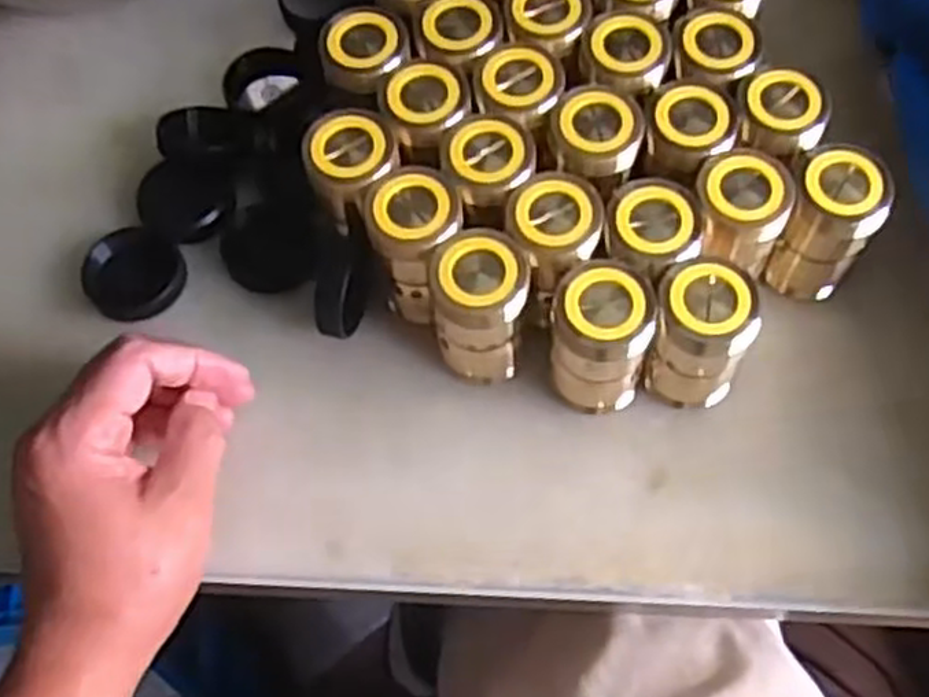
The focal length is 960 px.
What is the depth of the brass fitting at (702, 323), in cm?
40.9
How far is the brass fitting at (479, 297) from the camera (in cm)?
41.5
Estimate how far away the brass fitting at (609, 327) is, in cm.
40.9
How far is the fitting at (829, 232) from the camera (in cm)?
43.2
